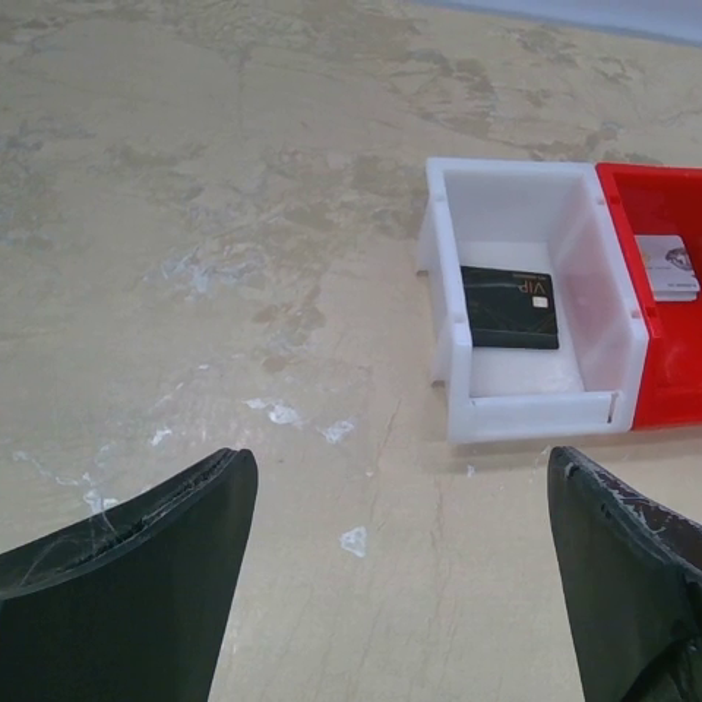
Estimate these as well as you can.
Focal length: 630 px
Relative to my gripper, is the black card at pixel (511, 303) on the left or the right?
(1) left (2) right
(2)
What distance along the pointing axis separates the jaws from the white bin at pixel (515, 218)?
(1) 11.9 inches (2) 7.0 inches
(1)
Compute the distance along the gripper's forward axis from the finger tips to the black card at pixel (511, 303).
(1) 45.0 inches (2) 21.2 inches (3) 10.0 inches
(3)
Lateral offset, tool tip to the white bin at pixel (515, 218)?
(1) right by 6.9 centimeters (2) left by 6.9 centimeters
(1)
